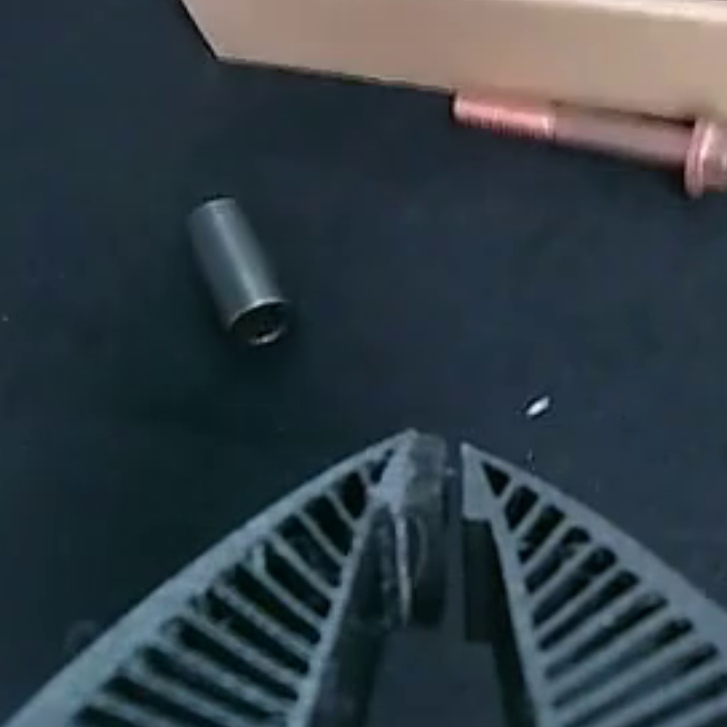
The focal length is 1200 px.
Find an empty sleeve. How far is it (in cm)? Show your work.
Position in the image: (244, 268)
Edge pixels: (205, 205), (268, 344)
Size in pixels = sqrt((268 - 205)^2 + (344 - 205)^2) = 153 px
True size: about 3.6 cm
Distance from the camera = focal length * true size / size in pixels = 1200 * 3.6 / 153 = 28.2 cm
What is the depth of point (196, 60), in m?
0.335
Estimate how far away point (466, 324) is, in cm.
27.9
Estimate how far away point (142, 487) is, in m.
0.267
